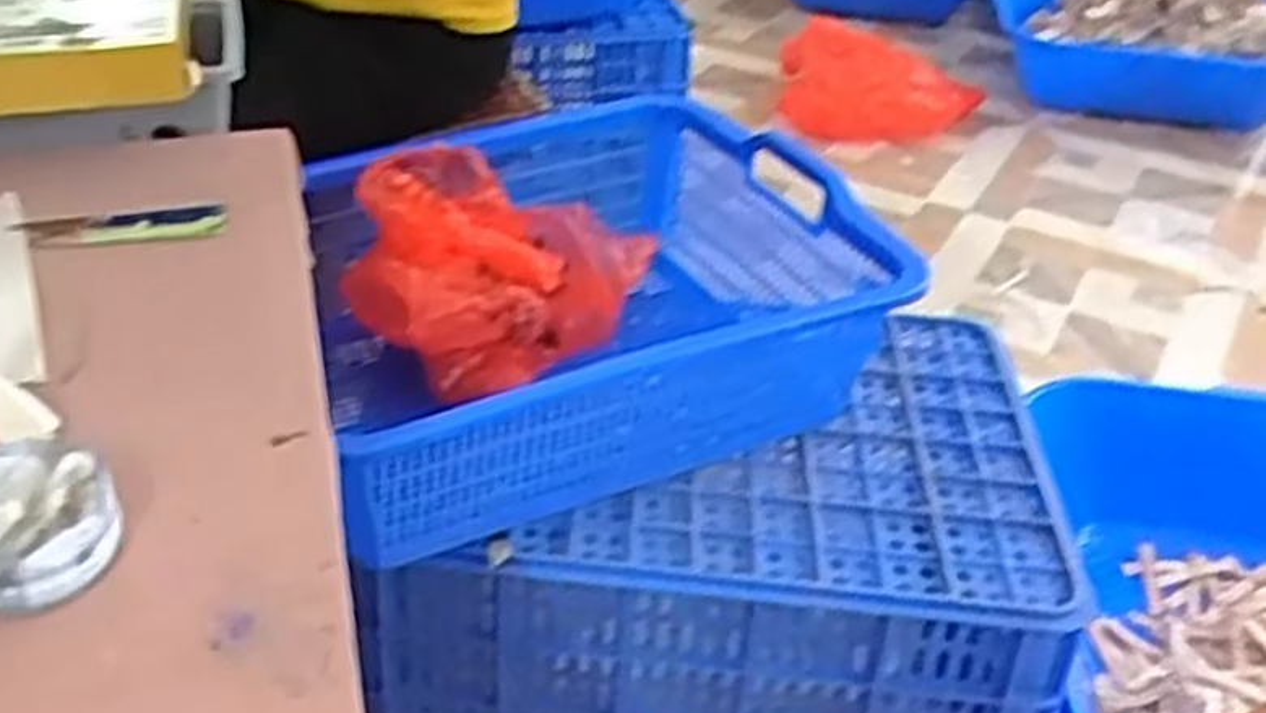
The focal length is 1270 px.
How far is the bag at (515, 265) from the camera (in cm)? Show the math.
Opposite edges: (354, 192), (618, 325)
Actual span ≈ 25.6 cm
Span in pixels = √((618 − 354)² + (325 − 192)²) = 296 px
Distance = focal length × actual span / span in pixels = 1270 × 25.6 / 296 = 109.8 cm
